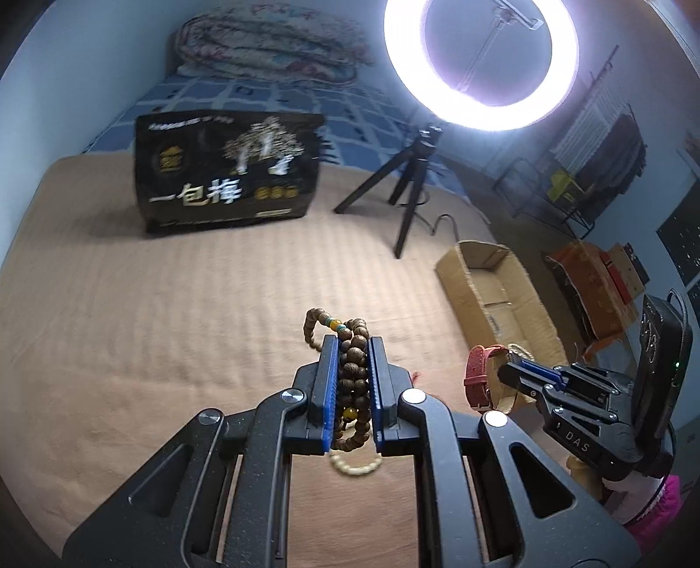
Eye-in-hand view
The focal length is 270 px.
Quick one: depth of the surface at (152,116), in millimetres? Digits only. 189
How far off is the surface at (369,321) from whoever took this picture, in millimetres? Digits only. 324
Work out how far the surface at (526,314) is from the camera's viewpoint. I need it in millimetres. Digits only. 413
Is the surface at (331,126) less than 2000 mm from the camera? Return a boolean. true
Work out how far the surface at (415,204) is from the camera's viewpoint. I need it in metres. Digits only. 0.379
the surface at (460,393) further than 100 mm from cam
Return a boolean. true
